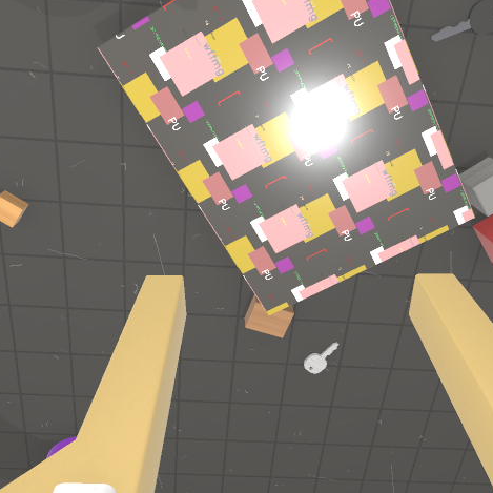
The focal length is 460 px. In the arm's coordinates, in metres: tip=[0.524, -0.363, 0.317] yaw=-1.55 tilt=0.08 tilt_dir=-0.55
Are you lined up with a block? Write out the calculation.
Block: at (490, 186)
Where the gripper would land: (245, 99)
Error right in the picture ≈ 0.203 m
Error up in the picture ≈ -0.079 m
Picture right, in the arm's axes = (cos(yaw), sin(yaw)) = (cos(-1.55), sin(-1.55)) = (0.021, -1.000)
Picture up, in the arm's axes = (-sin(yaw), cos(yaw)) = (1.000, 0.021)
Move = error right × picture right + error up × picture up = 0.203 × (0.021, -1.000) + (-0.079) × (1.000, 0.021) = (-0.075, -0.205) m
New position = tip + move = (0.524, -0.363) + (-0.075, -0.205) = (0.449, -0.568) m
Distance to move = √((-0.075)² + (-0.205)²) = 0.218 m
Lined up (within 0.02 m)? 0.218 ≥ 0.02, so no
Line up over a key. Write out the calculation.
Key: at (475, 20)
Where the gripper would land: (245, 99)
Error right in the picture ≈ 0.183 m
Error up in the picture ≈ 0.049 m
Picture right, in the arm's axes = (cos(yaw), sin(yaw)) = (cos(-1.55), sin(-1.55)) = (0.021, -1.000)
Picture up, in the arm's axes = (-sin(yaw), cos(yaw)) = (1.000, 0.021)
Move = error right × picture right + error up × picture up = 0.183 × (0.021, -1.000) + 0.049 × (1.000, 0.021) = (0.053, -0.182) m
New position = tip + move = (0.524, -0.363) + (0.053, -0.182) = (0.577, -0.545) m
Distance to move = √(0.053² + (-0.182)²) = 0.190 m
Lined up already (within 0.02 m)? 0.190 ≥ 0.02, so no
